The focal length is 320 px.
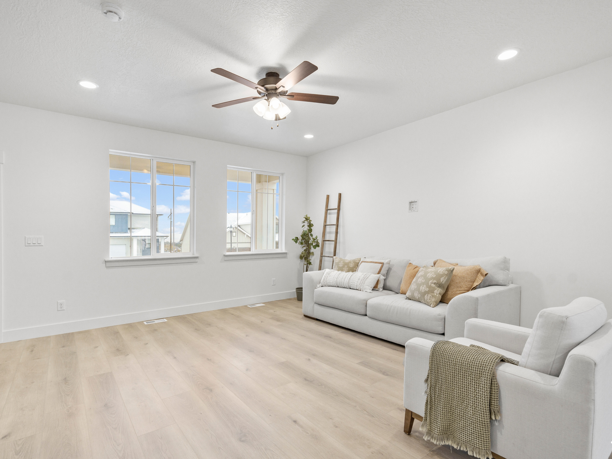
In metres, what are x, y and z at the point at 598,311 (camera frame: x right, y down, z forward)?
(1.47, 0.41, 1.68)

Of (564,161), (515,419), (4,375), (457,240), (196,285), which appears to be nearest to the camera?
(515,419)

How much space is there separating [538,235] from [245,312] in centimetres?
364

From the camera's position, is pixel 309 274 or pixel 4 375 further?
pixel 309 274

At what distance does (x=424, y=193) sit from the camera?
161 inches

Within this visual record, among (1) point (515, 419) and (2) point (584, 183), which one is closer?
(1) point (515, 419)

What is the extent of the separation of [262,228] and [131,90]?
2.99 m

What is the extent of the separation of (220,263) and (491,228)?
3625 mm

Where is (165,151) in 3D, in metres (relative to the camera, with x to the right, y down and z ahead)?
(-1.98, -1.10, 4.39)

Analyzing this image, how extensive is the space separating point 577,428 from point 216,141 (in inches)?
188

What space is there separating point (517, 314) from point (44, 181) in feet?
17.2

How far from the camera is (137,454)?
65.2 inches

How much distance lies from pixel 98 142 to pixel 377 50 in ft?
11.3

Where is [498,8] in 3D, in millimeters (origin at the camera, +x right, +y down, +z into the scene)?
(1201, -1386, 2057)

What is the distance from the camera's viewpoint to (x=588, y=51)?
2615 mm

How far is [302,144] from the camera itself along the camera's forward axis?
509 cm

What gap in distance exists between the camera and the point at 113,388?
2.35 m

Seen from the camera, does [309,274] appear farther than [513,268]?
Yes

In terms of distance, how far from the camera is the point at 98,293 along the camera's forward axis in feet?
12.6

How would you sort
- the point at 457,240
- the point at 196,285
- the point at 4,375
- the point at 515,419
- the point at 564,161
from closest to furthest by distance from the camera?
the point at 515,419, the point at 4,375, the point at 564,161, the point at 457,240, the point at 196,285

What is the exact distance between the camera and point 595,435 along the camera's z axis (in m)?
1.34

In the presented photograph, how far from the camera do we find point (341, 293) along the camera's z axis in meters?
3.91

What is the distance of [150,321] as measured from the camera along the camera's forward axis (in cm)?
412
